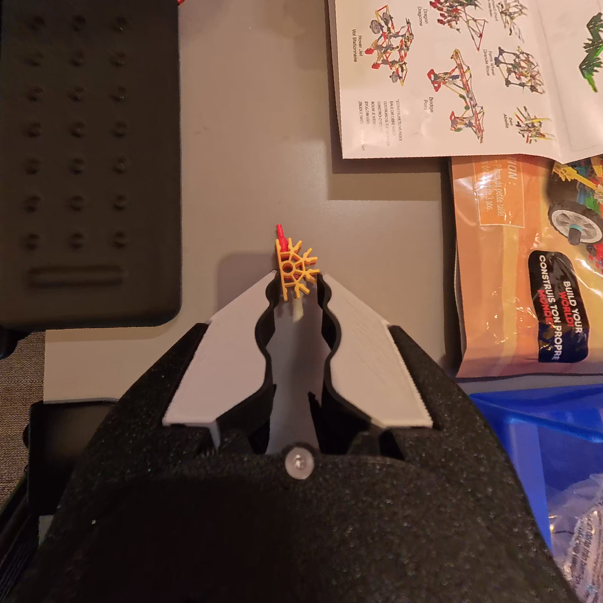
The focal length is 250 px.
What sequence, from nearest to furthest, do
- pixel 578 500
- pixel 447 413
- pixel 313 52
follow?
1. pixel 447 413
2. pixel 578 500
3. pixel 313 52

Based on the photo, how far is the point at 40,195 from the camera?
0.464ft

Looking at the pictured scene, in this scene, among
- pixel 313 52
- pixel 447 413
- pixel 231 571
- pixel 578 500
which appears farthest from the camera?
pixel 313 52

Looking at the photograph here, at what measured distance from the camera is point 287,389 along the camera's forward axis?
0.522 ft

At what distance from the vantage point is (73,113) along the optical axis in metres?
0.145

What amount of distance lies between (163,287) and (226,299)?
0.036m

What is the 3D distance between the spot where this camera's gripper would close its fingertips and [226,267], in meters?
0.051

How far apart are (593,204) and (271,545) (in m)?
0.262

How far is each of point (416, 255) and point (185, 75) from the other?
0.198 metres

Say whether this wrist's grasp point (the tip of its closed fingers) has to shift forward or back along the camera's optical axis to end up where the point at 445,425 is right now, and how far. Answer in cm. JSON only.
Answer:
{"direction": "back", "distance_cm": 9.0}

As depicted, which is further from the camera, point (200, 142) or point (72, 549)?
point (200, 142)

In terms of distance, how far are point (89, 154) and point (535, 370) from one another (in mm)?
300

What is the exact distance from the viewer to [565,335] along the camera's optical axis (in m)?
0.152

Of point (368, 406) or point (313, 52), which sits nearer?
point (368, 406)

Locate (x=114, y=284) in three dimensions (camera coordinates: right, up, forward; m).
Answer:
(-0.104, 0.010, 0.141)

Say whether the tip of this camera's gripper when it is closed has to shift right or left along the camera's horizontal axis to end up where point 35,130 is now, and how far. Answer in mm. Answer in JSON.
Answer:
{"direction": "left", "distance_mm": 151}

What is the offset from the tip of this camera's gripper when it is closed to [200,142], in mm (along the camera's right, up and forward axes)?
(-68, 91, 15)

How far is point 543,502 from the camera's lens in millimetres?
110

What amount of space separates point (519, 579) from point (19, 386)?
53.02 inches

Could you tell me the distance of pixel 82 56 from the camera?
14.7 centimetres

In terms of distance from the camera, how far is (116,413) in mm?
64

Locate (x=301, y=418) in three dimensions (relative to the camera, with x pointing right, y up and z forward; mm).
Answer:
(0, -73, 158)

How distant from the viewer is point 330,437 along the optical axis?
156mm

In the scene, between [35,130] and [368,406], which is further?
[35,130]

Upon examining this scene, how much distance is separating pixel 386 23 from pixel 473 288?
16.8 centimetres

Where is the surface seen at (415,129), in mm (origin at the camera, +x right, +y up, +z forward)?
(66, 100, 147)

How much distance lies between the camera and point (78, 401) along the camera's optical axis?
0.502 feet
